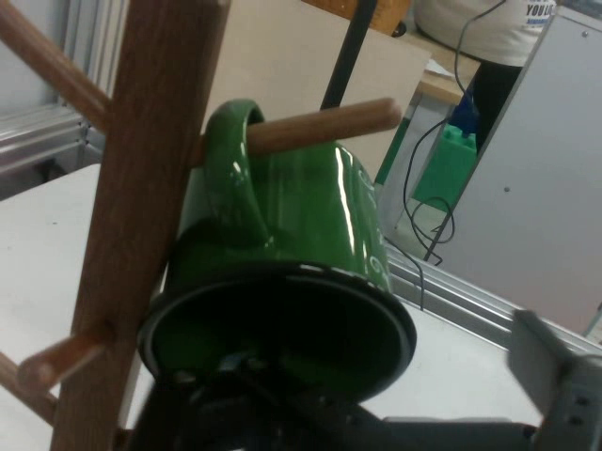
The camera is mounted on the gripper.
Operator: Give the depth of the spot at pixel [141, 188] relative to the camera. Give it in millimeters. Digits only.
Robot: 167
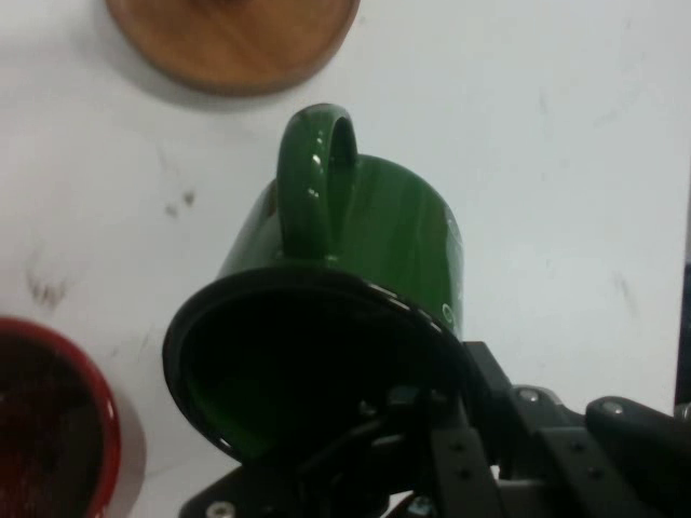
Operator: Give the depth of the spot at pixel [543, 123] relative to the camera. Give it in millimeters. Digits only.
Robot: 400
